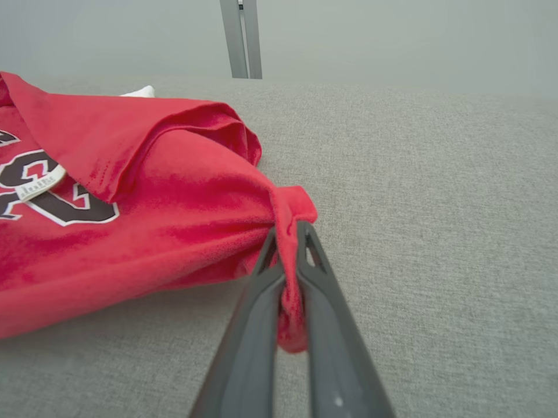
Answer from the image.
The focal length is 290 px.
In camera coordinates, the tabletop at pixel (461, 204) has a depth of 19.6 centimetres.
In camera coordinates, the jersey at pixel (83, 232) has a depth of 16.0 centimetres.
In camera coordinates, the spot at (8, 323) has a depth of 12.6 centimetres.
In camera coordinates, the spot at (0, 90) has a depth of 23.2 centimetres.
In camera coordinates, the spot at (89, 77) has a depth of 41.5 centimetres.
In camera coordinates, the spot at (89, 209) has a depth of 17.1 centimetres.
